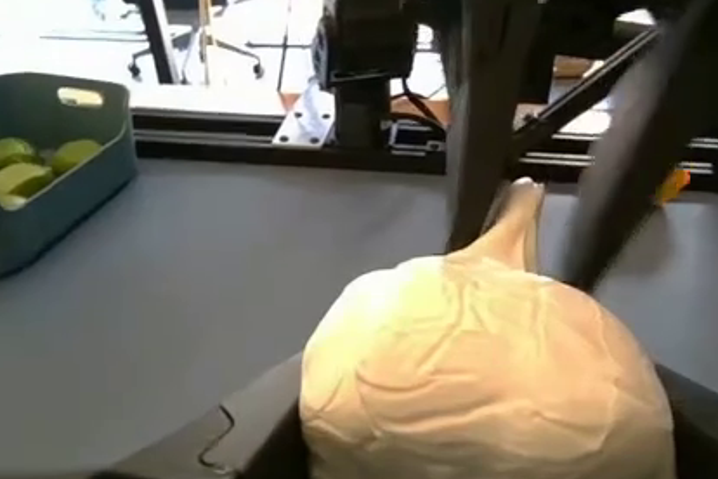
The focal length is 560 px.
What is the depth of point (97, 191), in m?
0.473
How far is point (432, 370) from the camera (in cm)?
7.1
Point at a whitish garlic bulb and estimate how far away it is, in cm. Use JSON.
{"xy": [488, 413], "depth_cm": 6.8}
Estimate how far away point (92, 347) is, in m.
0.363
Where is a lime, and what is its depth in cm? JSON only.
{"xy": [78, 150], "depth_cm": 48.0}
